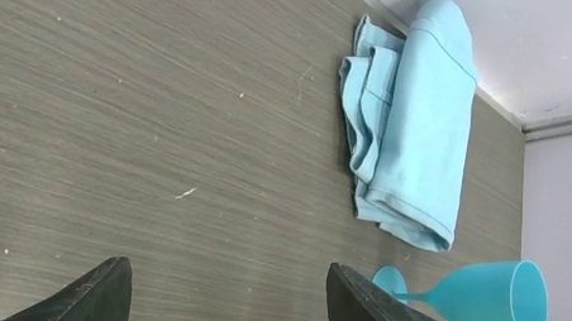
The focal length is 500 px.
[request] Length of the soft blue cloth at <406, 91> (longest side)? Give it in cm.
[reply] 27.4 cm
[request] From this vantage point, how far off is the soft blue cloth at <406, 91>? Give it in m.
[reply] 0.590 m
